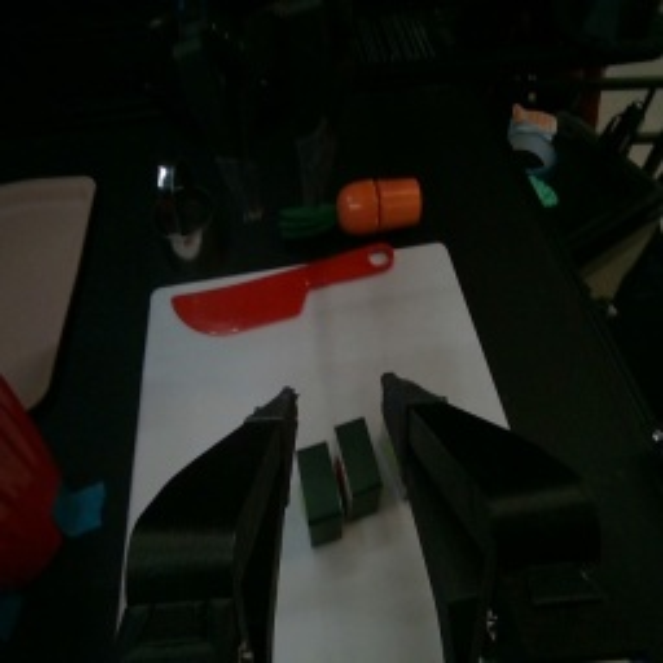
Prompt: is the flat red toy knife at pixel (273, 293) behind the dark green sushi roll blocks at pixel (319, 485) depth-wise
(a) No (b) Yes
Response: (b) Yes

Prompt: Let me know the depth of the surface at (545, 236).
(a) 0.361 meters (b) 0.572 meters
Response: (a) 0.361 meters

Prompt: Is the white cutting board at pixel (224, 392) out past 0.5 meters from the camera?
(a) Yes (b) No
Response: (b) No

Prompt: How far from the camera would you say the surface at (446, 239) is?
(a) 0.360 meters (b) 0.191 meters
Response: (a) 0.360 meters

Prompt: Not the pixel distance, the real one: how far is the white cutting board at pixel (224, 392) from the flat red toy knife at pixel (273, 293)?
(a) 0.187 meters (b) 0.118 meters (c) 0.295 meters (d) 0.075 meters
Response: (d) 0.075 meters

